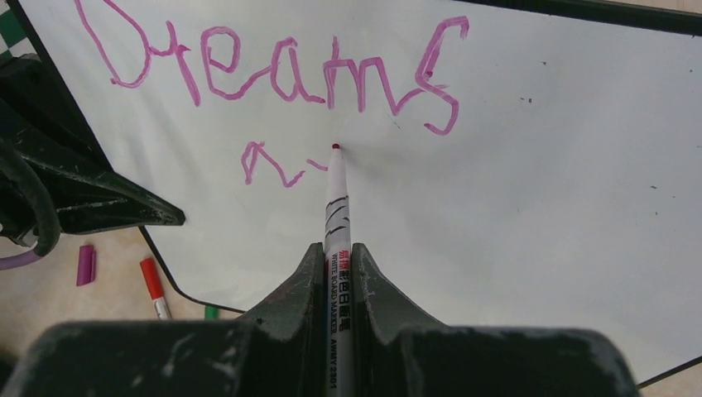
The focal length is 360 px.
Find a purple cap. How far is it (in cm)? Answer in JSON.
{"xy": [86, 256], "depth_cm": 36.6}
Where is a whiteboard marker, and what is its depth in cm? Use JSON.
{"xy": [337, 236], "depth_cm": 13.3}
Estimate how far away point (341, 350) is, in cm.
8.7
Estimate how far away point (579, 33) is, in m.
0.12
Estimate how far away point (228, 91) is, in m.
0.16
